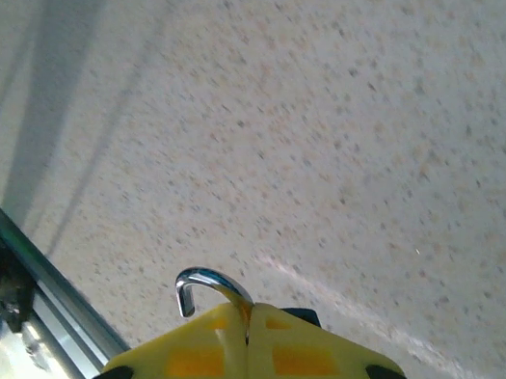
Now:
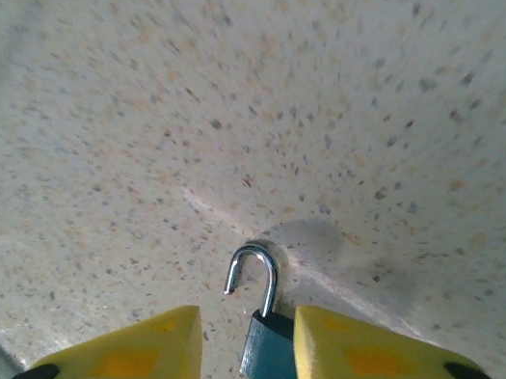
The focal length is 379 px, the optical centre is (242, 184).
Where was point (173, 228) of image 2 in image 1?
[218, 198]
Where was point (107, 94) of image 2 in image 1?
[177, 120]
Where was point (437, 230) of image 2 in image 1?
[372, 159]
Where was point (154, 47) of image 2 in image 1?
[203, 85]
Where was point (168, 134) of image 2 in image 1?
[213, 136]
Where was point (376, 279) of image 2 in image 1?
[342, 201]
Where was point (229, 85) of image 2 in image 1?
[246, 98]
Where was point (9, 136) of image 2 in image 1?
[117, 161]
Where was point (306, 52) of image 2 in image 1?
[287, 69]
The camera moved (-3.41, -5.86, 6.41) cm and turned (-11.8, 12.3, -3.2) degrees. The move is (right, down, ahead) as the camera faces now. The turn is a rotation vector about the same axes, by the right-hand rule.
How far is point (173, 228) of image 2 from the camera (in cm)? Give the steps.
Match in image 1: (218, 198)
Lens distortion: small
Without the rotation = (218, 198) rotated by (11.8, -12.3, 3.2) degrees = (134, 114)
Disparity in y = 114 − 228 = -114 px
Pixels from centre = 114 − 184 = -70 px
Depth = (focal length × move down − pixels from centre × move ahead) / disparity = (379 × (-5.86) − (-70) × 6.41) / (-114) = (-2220.94 − (-448.7)) / (-114) = -1772.24 / (-114) = 15.5 cm
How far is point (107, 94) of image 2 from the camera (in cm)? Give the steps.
Match in image 1: (177, 120)
Lens distortion: small
Without the rotation = (177, 120) rotated by (11.8, -12.3, 3.2) degrees = (88, 22)
Disparity in y = 22 − 94 = -72 px
Pixels from centre = 22 − 184 = -162 px
Depth = (focal length × move down − pixels from centre × move ahead) / disparity = (379 × (-5.86) − (-162) × 6.41) / (-72) = (-2220.94 − (-1038.42)) / (-72) = -1182.52 / (-72) = 16.4 cm
